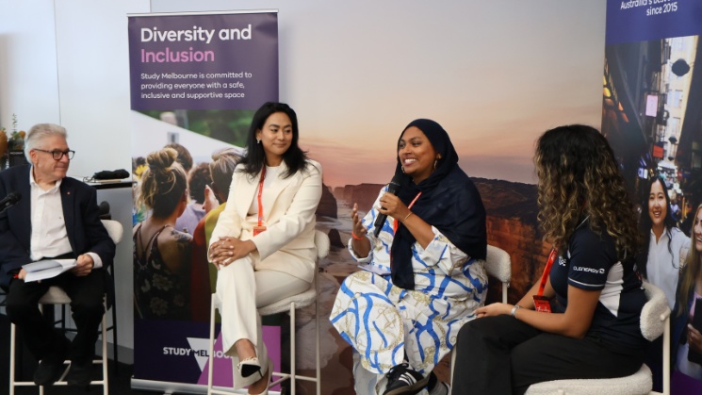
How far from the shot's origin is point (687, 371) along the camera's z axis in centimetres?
279

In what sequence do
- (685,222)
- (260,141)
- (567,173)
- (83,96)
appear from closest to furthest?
(567,173), (685,222), (260,141), (83,96)

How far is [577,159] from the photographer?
89.4 inches

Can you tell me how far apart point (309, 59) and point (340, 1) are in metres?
0.37

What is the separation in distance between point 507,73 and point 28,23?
344 centimetres

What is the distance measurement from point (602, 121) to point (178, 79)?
7.25 feet

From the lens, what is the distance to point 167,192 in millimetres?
3771

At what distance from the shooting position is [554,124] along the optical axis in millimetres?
3613

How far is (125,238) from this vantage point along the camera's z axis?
452 cm

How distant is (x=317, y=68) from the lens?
3.91 m

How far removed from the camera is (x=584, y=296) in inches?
87.0

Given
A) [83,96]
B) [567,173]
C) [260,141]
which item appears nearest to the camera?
[567,173]

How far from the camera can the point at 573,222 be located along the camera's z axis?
2.26 metres

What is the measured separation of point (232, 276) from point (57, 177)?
3.93 feet

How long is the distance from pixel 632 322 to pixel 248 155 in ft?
6.66

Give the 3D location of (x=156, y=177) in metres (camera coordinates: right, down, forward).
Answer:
(-1.07, -0.11, 3.76)

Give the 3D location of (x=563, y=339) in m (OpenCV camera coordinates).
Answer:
(0.71, 0.47, 2.28)

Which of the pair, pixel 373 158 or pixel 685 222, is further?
pixel 373 158

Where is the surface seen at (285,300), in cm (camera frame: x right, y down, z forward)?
(-30, 48, 320)

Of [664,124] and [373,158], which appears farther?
[373,158]

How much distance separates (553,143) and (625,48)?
111 cm

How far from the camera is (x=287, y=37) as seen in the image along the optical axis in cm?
393

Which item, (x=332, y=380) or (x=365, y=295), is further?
(x=332, y=380)
